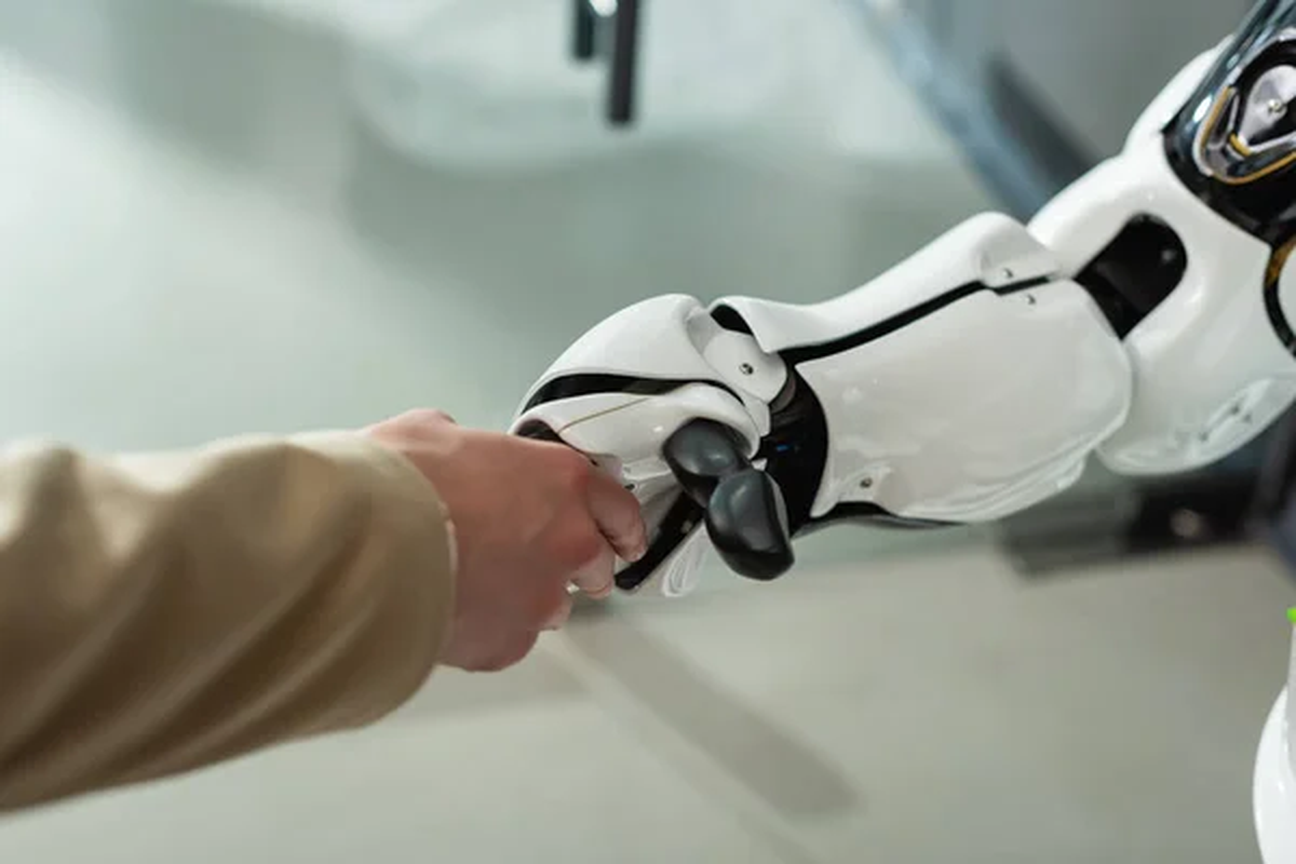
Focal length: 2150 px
(1) Need the closer of the glossy white casing near (955, 379) and the black joint component near (733, 500) to the camera.
Solution: The black joint component
(2) Need the closer of the surface at (137, 532) and the surface at (858, 489) to the camera.
Solution: The surface at (137, 532)
(3) Need the closer of the surface at (11, 608) and the surface at (977, 417) to the camera.
Solution: The surface at (11, 608)
(4) The black joint component near (733, 500) is how far from the glossy white casing near (955, 379)?
Solution: 17.5cm
(5) Checking: how far is the surface at (977, 417) from the surface at (137, 532)?
Solution: 38.9cm
